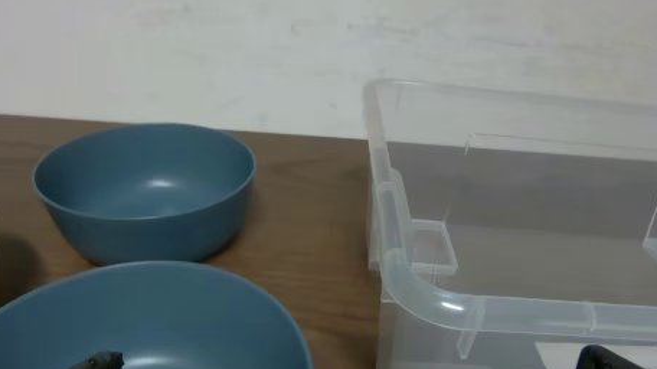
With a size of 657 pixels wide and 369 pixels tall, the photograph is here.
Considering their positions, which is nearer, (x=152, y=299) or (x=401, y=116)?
(x=152, y=299)

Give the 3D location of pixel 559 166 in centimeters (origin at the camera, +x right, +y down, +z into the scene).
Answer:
(20.4, -1.6, 40.7)

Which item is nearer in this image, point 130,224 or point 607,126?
point 130,224

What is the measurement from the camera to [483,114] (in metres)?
0.386

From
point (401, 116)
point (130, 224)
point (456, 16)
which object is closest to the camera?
point (130, 224)

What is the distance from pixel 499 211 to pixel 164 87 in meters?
0.419

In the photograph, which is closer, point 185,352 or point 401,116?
point 185,352

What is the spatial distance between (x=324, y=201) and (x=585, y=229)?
0.252 meters

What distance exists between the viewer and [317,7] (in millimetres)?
538

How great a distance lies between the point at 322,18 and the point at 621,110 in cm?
32.3

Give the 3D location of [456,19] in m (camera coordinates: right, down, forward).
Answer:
(0.145, -0.187, 0.538)

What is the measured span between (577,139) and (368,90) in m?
0.191

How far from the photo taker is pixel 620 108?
38.9cm

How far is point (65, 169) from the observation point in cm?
38.7

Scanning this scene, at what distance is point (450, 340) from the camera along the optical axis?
6.81 inches

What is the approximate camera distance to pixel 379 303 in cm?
34.7

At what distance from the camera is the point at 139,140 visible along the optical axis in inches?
17.39

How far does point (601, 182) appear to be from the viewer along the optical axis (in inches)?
16.23

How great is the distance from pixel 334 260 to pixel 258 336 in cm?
13.5

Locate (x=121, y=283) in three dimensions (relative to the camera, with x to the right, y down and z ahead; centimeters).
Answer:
(-12.3, 5.9, 27.7)

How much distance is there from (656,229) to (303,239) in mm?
334

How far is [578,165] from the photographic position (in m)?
0.405

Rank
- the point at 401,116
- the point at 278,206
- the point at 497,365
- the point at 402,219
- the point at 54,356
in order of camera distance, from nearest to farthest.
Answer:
the point at 497,365 → the point at 402,219 → the point at 54,356 → the point at 401,116 → the point at 278,206
